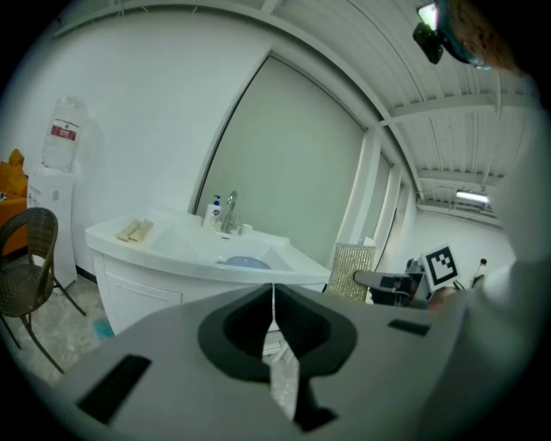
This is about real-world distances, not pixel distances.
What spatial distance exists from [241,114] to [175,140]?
54.5 cm

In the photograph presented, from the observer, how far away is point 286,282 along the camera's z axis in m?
0.483

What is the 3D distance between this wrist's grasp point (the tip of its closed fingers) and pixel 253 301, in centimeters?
4.3

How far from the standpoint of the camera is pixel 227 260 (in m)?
0.682

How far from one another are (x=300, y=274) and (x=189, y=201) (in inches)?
28.80

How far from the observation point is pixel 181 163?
2.084ft

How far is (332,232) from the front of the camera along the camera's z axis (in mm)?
1477

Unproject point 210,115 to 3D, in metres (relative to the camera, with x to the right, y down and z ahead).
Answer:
(-0.395, -0.654, 0.631)

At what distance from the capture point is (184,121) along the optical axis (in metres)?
0.578

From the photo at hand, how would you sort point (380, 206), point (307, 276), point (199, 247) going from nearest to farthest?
point (307, 276), point (199, 247), point (380, 206)

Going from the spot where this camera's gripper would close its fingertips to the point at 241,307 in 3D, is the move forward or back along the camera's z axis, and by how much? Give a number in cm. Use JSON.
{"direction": "back", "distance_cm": 4.8}

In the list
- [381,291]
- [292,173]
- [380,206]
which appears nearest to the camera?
[381,291]

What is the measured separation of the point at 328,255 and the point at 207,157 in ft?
5.290

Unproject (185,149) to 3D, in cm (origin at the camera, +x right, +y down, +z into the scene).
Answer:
(-52.4, -42.3, 62.6)

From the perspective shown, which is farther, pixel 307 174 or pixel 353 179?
pixel 353 179

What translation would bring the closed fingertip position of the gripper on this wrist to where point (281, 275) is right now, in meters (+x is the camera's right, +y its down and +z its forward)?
(0.022, 0.152, 0.356)

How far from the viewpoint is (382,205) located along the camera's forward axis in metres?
1.933

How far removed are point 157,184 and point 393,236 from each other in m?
3.606

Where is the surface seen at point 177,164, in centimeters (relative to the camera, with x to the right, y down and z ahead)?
(-56.7, -32.9, 62.9)

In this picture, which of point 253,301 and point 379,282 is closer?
point 253,301

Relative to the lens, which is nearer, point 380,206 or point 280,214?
point 280,214

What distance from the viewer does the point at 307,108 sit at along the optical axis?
1031 mm

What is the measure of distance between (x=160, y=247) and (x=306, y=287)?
647 mm

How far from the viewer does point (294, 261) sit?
708 mm

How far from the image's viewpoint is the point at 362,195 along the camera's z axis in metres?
1.382

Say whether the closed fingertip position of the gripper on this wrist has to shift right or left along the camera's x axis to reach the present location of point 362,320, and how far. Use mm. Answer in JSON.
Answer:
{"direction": "right", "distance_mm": 34}

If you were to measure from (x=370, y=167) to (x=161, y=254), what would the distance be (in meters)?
1.996
